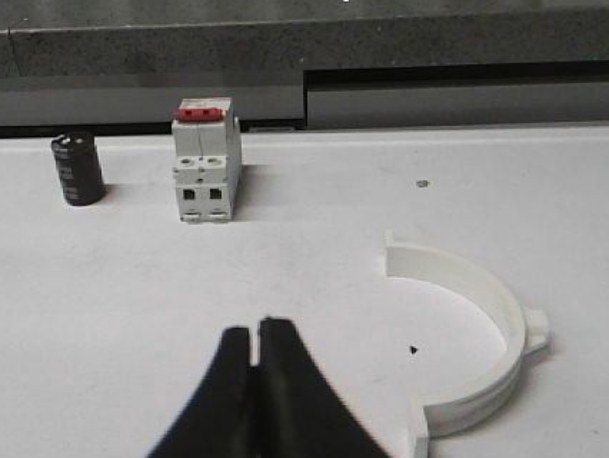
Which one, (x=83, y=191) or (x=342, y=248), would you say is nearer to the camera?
(x=342, y=248)

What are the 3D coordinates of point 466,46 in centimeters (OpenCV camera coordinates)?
(11.8, -13.3, 51.7)

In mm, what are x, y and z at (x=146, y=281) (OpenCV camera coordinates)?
(-95, 31, 420)

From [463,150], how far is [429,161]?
30mm

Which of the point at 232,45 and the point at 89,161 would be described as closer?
the point at 89,161

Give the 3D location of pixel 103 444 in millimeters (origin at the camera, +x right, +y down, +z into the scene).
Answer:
(-91, 97, 322)

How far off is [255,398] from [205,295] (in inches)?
12.67

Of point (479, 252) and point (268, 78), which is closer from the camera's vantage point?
point (479, 252)

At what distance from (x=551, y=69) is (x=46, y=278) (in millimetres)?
404

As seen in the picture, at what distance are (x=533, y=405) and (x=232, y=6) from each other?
374mm

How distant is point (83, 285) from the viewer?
418 millimetres

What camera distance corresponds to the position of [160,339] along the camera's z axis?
1.239 ft

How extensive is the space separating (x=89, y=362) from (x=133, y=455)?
0.068 meters

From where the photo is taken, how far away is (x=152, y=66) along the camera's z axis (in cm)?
53.4

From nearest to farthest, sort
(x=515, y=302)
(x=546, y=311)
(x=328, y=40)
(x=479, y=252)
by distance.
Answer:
(x=515, y=302), (x=546, y=311), (x=479, y=252), (x=328, y=40)

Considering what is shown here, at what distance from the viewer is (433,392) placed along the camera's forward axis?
13.53 inches

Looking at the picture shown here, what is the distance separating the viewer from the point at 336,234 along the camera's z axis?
0.456m

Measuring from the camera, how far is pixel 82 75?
1.764 ft

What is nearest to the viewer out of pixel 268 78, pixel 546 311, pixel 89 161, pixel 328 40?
pixel 546 311

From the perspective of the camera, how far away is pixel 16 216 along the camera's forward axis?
48.6cm

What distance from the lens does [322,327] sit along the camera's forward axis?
38.3 centimetres

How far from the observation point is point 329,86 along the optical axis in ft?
1.871

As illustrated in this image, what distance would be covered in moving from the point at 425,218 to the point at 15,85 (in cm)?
34.6
